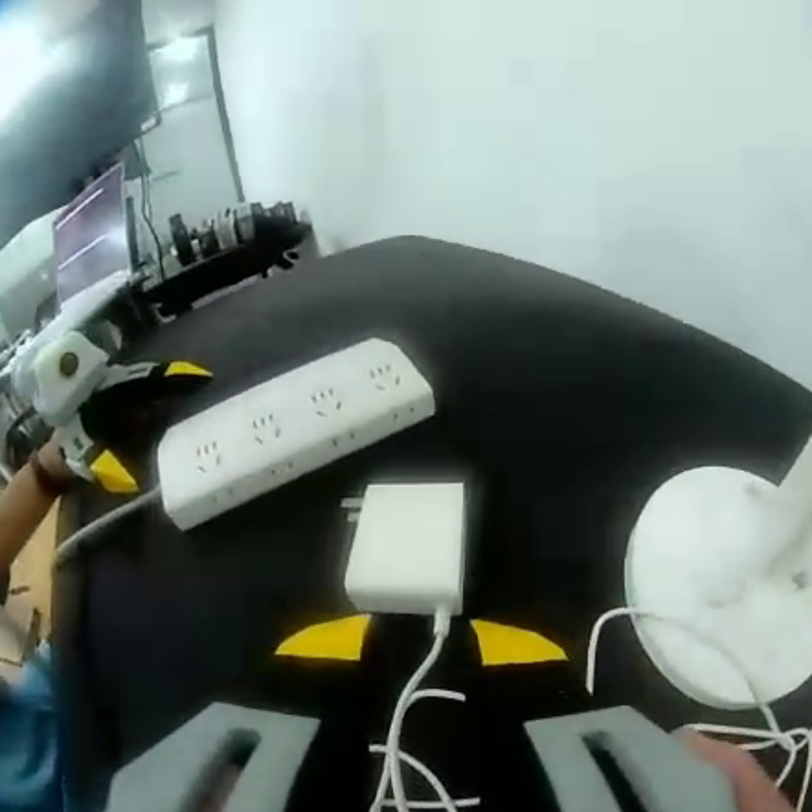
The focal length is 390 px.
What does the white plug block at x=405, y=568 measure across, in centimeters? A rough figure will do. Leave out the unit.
5
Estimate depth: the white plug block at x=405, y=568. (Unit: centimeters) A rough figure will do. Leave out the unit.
16
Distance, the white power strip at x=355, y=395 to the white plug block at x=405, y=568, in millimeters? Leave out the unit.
135
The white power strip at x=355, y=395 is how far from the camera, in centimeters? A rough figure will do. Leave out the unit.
26
